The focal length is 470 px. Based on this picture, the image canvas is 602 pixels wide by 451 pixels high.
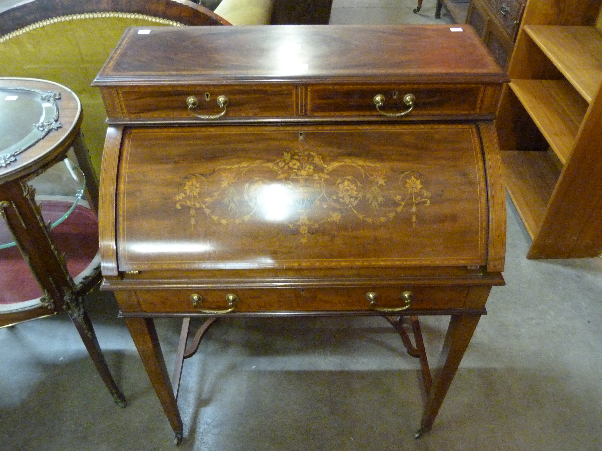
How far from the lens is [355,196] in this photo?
1087 mm

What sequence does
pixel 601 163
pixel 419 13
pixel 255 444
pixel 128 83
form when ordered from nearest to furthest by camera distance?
1. pixel 128 83
2. pixel 255 444
3. pixel 601 163
4. pixel 419 13

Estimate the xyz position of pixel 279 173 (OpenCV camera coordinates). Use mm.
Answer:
(-51, -124, 1098)

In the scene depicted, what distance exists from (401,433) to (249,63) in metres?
1.30

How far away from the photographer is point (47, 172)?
5.42 feet

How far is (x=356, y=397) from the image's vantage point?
1709 mm

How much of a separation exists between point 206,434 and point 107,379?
39cm

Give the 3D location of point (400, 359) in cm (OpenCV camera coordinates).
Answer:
(39, 53, 184)

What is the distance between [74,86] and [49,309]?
0.97 meters

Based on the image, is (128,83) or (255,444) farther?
(255,444)

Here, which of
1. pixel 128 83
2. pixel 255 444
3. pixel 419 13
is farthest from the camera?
pixel 419 13

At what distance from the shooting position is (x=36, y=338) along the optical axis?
1908 mm

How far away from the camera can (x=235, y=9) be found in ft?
6.96

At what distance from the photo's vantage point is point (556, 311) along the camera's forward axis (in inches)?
78.5

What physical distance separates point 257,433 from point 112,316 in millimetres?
818

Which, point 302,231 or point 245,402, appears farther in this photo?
point 245,402

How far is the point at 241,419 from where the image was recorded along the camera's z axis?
165 centimetres

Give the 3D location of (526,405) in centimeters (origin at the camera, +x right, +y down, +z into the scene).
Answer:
(81, 65, 167)

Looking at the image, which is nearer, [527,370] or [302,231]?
[302,231]

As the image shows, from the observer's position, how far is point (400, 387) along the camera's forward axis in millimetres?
1739

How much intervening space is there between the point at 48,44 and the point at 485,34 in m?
2.41

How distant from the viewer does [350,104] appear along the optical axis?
1083mm

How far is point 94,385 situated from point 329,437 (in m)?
0.89
